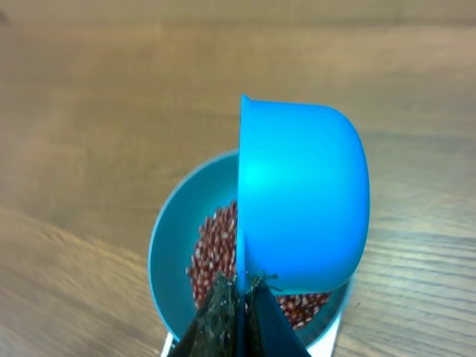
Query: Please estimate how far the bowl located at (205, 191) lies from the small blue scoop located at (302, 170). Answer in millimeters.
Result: Close to 206 millimeters.
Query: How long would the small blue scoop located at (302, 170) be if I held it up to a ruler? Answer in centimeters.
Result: I make the small blue scoop located at (302, 170) about 7 centimeters.
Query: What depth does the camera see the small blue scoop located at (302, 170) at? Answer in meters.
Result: I'd say 0.11 meters.
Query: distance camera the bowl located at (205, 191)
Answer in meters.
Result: Looks like 0.30 meters.
